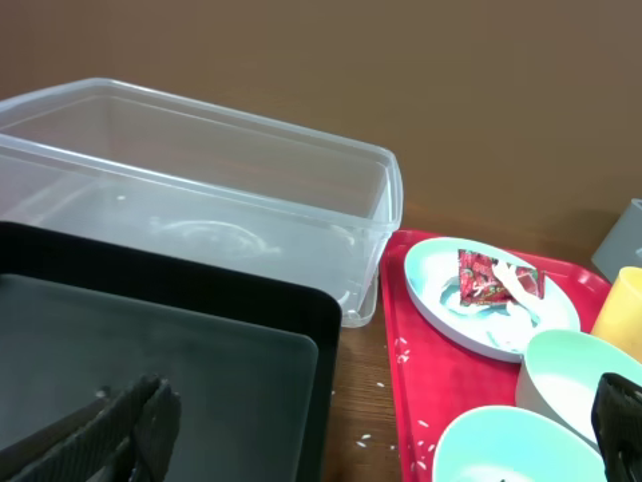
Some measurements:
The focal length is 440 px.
Relative to the pale whitish-green bowl at (502,443), is steering to the left a move toward or away from it?
away from
Which side, right or left, should the arm veer to avoid clipping the red snack wrapper?
left
